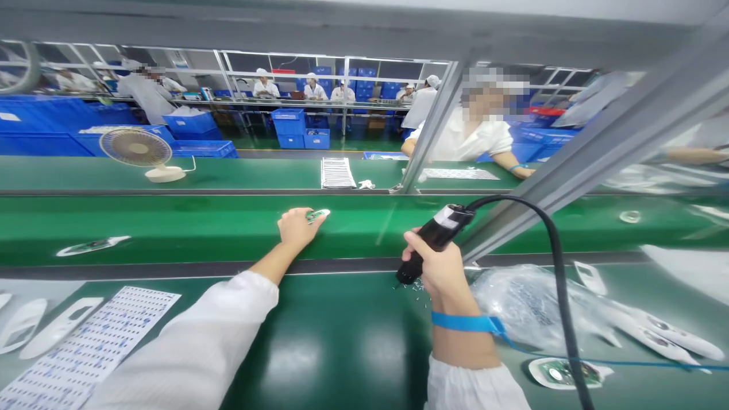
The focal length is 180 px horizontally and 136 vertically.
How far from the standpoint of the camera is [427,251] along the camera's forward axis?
270mm

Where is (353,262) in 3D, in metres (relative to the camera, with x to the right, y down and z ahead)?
(-0.026, 0.166, 0.388)

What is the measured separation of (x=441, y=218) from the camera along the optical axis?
25.8 centimetres

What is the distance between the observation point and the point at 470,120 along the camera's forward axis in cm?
92.4

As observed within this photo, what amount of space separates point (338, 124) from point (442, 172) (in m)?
4.590

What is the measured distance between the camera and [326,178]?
69.4 centimetres

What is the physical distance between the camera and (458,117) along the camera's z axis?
90.0 centimetres

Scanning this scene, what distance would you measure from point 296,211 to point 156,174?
65.2 cm

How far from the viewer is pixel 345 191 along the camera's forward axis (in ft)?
2.148

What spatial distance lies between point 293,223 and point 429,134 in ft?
1.520

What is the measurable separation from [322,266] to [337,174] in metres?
0.493

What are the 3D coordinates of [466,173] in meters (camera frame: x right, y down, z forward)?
(0.482, -0.203, 0.906)

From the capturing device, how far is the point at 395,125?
4660mm

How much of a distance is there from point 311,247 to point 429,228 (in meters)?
0.309

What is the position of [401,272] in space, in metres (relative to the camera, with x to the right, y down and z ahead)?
(0.063, 0.157, 0.319)

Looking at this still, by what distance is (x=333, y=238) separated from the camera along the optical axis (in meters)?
0.512

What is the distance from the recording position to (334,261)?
15.42 inches
